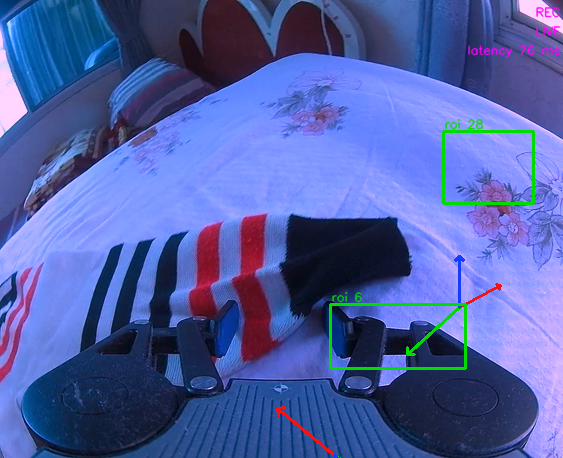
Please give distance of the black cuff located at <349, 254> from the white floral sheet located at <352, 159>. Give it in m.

Around 0.126 meters.

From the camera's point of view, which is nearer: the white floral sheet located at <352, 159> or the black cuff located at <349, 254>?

The black cuff.

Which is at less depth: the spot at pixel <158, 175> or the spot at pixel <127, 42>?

The spot at pixel <158, 175>.

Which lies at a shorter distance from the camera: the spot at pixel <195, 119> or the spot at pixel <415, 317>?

The spot at pixel <415, 317>.

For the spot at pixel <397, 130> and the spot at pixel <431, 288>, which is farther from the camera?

The spot at pixel <397, 130>.

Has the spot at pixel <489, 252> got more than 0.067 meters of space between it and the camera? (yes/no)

Yes.

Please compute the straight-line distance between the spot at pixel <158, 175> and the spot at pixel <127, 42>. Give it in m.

Around 1.672 meters.

